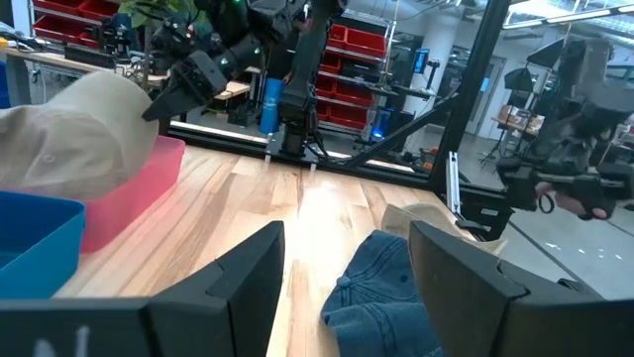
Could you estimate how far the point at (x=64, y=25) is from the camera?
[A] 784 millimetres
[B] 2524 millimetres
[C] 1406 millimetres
B

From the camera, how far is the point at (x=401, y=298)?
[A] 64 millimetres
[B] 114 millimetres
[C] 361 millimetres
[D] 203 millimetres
C

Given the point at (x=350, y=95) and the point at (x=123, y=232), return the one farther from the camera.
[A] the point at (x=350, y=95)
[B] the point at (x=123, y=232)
A

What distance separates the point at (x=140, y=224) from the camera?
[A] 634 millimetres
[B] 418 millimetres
B

